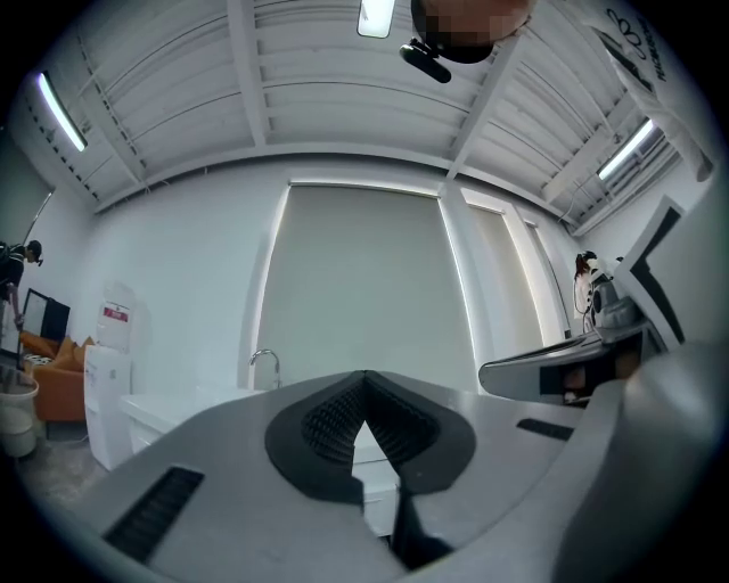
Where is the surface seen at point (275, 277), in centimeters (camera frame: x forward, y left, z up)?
(113.2, 62.5, 8.7)

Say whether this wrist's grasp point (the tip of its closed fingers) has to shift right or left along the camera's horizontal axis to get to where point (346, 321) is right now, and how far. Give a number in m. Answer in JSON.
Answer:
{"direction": "left", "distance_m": 0.117}

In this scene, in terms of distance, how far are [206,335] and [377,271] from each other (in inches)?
46.67

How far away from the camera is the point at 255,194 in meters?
1.185

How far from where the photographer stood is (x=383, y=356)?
3.409ft

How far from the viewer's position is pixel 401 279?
49.07 inches

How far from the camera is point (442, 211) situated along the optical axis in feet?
5.142

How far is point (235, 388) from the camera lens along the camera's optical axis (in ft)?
2.322

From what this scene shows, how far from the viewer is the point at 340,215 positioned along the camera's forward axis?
1385 millimetres

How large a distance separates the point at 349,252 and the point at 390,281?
14.89 inches

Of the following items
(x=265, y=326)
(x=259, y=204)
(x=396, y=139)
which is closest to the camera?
(x=265, y=326)

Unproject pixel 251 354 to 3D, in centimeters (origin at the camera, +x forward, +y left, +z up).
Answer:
(90.0, 68.4, -39.6)

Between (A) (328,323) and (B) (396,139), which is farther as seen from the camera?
(B) (396,139)

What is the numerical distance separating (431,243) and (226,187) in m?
1.940

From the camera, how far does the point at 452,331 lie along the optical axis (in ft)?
3.789

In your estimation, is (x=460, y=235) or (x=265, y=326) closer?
(x=265, y=326)

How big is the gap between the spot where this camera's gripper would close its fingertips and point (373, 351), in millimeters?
995

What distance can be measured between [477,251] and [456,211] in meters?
0.440

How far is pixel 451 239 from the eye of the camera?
1.447 m

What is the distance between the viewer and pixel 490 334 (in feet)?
3.330

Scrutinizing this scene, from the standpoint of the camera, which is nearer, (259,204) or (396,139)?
(259,204)

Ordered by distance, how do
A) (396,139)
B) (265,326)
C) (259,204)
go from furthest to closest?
(396,139), (259,204), (265,326)

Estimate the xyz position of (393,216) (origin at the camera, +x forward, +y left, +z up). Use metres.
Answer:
(1.458, -0.266, 0.653)

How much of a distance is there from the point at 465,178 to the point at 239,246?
233.3 centimetres

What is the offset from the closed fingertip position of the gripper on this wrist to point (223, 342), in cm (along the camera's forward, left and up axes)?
(67.5, 79.1, -24.2)

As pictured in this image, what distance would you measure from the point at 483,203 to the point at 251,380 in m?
2.750

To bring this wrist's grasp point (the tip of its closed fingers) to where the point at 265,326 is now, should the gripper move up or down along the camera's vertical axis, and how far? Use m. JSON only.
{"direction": "down", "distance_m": 0.183}
